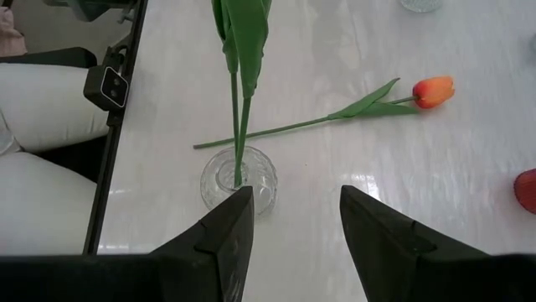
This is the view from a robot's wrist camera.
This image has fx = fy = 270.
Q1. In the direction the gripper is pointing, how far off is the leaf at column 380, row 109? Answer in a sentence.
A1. The remaining forward travel before the fingers are even with the leaf at column 380, row 109 is 0.232 m.

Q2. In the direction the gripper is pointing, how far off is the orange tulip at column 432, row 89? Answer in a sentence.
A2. The remaining forward travel before the fingers are even with the orange tulip at column 432, row 89 is 0.225 m.

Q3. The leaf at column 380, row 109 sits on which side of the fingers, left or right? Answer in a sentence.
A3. In the photo, the leaf at column 380, row 109 is found to the right of the gripper.

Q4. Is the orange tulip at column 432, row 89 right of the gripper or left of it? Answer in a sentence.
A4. In this image, the orange tulip at column 432, row 89 sits on the gripper's right.

